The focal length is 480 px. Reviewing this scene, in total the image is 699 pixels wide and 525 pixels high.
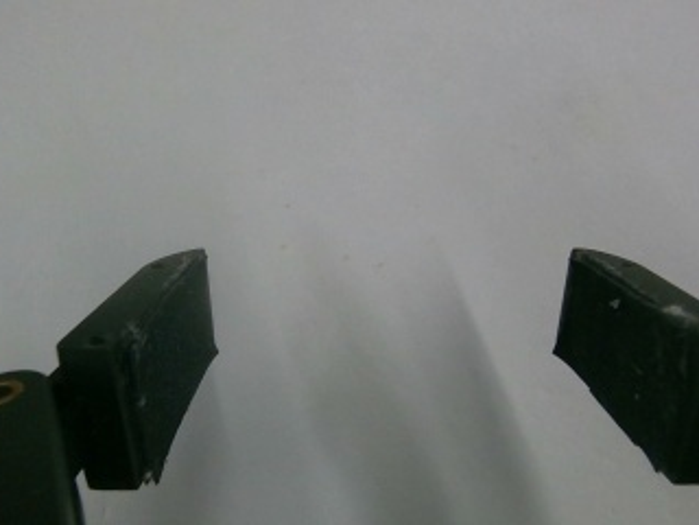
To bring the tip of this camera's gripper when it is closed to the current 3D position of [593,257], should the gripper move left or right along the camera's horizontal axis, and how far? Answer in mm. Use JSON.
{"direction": "right", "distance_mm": 33}

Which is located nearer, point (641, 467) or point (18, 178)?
point (641, 467)

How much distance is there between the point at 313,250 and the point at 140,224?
53mm

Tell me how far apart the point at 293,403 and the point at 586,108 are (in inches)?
5.43

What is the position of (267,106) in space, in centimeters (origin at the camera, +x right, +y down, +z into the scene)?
(-2.8, -5.3, 16.1)

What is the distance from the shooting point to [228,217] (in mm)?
146

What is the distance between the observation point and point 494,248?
0.473 feet

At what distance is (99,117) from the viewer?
0.522 feet

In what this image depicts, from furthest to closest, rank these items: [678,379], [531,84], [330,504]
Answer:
[531,84], [330,504], [678,379]

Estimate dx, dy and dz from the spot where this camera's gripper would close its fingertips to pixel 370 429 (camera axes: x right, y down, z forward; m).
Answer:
(-0.006, 0.038, 0.013)

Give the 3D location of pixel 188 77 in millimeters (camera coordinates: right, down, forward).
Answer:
(-56, -64, 165)

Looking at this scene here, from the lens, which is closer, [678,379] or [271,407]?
[678,379]

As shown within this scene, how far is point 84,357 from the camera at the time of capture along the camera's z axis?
6.4 centimetres

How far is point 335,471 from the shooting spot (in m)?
0.122

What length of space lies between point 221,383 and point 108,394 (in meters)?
0.066

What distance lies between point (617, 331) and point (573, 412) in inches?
2.32

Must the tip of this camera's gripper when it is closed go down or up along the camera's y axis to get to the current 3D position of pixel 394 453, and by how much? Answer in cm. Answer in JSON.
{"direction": "down", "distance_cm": 4.3}

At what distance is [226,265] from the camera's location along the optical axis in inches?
5.55

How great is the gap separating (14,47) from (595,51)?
0.209 m

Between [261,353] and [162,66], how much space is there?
10.8 centimetres

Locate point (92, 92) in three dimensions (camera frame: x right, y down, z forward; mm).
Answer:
(-87, -58, 163)

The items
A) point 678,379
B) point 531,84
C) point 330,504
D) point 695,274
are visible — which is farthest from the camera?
point 531,84

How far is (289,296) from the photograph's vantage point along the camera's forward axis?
0.452ft

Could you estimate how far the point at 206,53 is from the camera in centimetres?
16.9

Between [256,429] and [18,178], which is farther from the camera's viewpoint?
[18,178]

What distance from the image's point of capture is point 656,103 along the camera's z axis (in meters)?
0.163

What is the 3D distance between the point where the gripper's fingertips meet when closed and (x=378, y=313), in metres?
0.026
